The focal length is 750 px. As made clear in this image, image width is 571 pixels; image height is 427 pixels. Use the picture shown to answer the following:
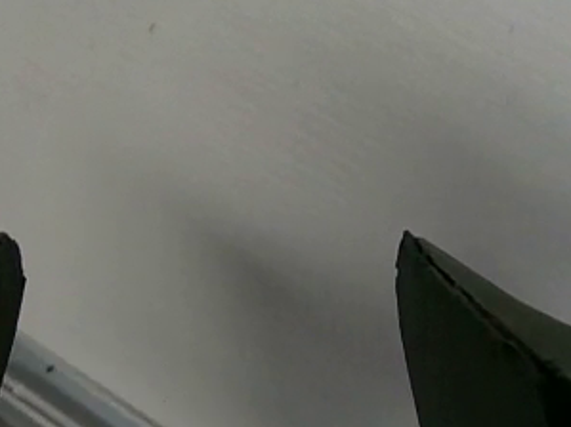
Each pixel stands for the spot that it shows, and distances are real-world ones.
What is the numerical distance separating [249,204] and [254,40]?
0.054m

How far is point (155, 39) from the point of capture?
24.0 centimetres

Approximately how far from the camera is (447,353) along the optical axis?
0.116 m

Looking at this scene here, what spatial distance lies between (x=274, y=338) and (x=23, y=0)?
14.5 cm

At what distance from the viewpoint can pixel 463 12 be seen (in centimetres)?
21.2

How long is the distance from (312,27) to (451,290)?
5.13 inches

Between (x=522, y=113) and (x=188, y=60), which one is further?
(x=188, y=60)

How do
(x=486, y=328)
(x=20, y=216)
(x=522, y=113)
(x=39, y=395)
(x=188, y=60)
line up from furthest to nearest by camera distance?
(x=39, y=395), (x=20, y=216), (x=188, y=60), (x=522, y=113), (x=486, y=328)

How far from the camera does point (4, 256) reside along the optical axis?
135 mm

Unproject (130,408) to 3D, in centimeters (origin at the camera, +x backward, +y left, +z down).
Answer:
(-28.7, 5.9, 7.4)

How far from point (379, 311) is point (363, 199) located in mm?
38

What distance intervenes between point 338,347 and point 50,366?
0.118 meters

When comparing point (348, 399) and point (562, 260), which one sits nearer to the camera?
point (562, 260)

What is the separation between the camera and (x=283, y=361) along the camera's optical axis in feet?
0.854

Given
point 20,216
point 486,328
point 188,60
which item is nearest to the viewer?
point 486,328

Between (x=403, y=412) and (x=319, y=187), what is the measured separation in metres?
0.080

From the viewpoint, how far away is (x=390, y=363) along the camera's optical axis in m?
0.249

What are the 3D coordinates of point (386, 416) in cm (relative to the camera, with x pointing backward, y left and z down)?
(-25.5, -3.3, 6.7)

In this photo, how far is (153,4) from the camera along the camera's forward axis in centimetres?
23.7

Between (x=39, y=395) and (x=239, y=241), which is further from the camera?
(x=39, y=395)

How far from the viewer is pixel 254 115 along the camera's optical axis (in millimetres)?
238

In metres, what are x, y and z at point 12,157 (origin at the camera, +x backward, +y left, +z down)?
(-0.269, 0.101, -0.021)

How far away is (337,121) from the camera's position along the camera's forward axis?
231 mm
